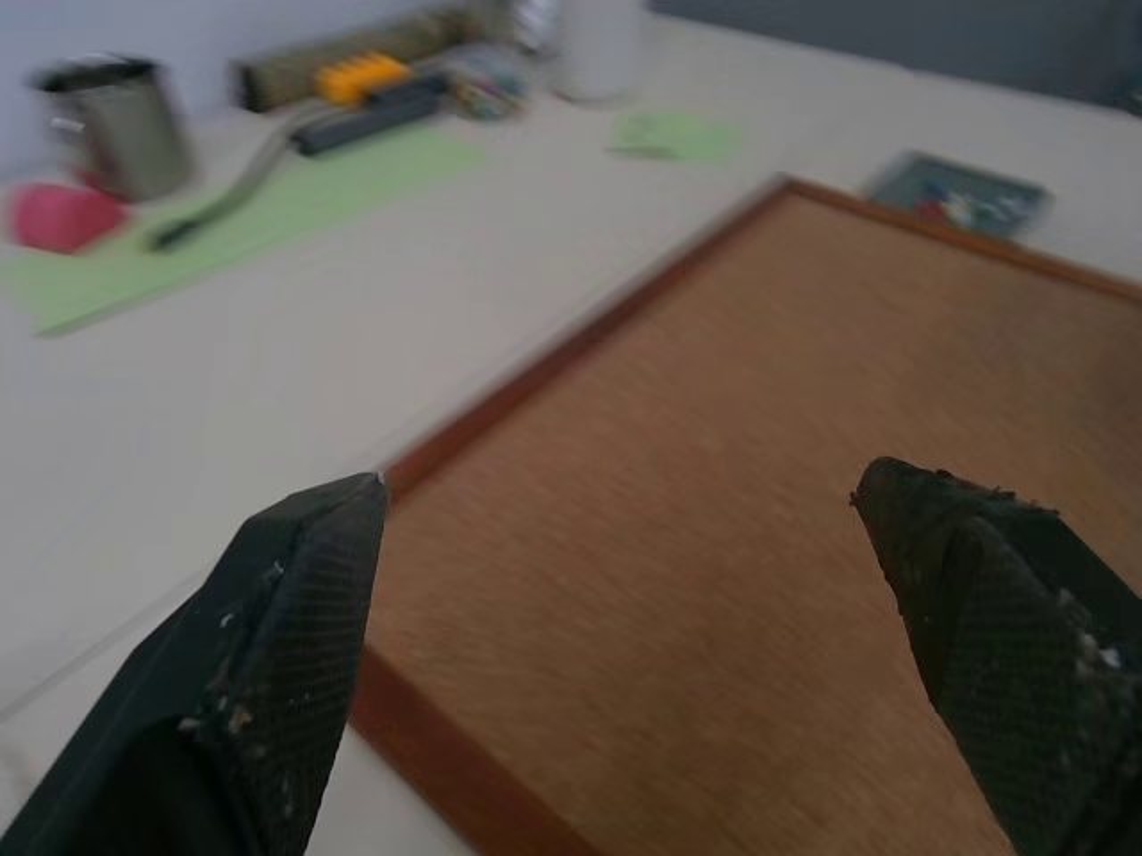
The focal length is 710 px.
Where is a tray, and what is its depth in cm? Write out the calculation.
Location: (962, 191)
Edges: (883, 174), (1035, 217)
Size in pixels = √((1035 - 883)² + (217 - 174)²) = 158 px
Actual size ≈ 10.1 cm
Distance from the camera = focal length × actual size / size in pixels = 710 × 10.1 / 158 = 45.4 cm
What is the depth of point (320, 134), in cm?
52.8
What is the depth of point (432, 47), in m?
0.693
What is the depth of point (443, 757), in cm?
19.6
